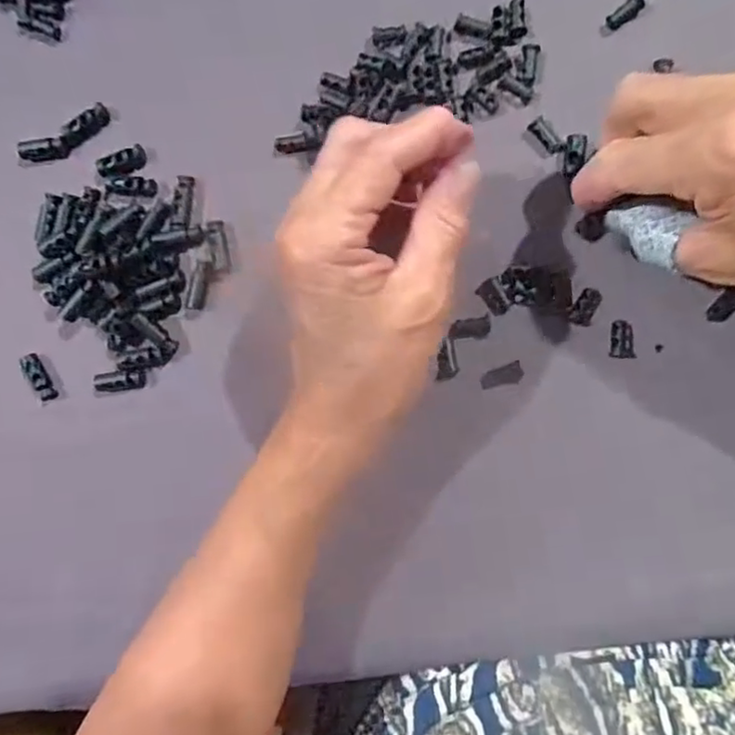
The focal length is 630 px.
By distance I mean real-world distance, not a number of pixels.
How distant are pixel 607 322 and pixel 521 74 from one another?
4.75 inches

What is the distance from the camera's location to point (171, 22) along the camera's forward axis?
1.956 ft

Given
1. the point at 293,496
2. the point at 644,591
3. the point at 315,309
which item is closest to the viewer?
the point at 315,309

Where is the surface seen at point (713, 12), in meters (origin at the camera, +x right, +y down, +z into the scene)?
(0.325, -0.334, 0.594)

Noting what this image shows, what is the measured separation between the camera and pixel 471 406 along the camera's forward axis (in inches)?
11.68

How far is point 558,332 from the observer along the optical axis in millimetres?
290

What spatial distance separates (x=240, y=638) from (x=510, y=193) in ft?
0.763

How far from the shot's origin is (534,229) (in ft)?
0.965

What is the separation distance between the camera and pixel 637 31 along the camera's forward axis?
63.6 centimetres

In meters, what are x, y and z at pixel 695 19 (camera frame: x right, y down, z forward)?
(0.315, -0.334, 0.607)

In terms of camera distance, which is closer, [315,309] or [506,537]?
[315,309]

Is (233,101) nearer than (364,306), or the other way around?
(364,306)

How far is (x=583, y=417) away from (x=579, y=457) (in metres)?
0.018

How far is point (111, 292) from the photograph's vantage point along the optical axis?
1.015 feet

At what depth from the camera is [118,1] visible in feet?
1.848

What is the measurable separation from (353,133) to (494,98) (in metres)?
0.097

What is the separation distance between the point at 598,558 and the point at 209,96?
1.812 ft

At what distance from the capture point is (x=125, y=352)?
315 mm

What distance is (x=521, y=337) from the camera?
0.963 feet

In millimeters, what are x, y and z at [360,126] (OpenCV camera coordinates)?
(-3, -89, 234)

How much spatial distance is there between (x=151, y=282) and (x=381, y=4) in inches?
19.62

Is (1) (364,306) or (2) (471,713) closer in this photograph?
(1) (364,306)

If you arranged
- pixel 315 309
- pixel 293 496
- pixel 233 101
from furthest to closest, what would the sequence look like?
pixel 233 101, pixel 293 496, pixel 315 309
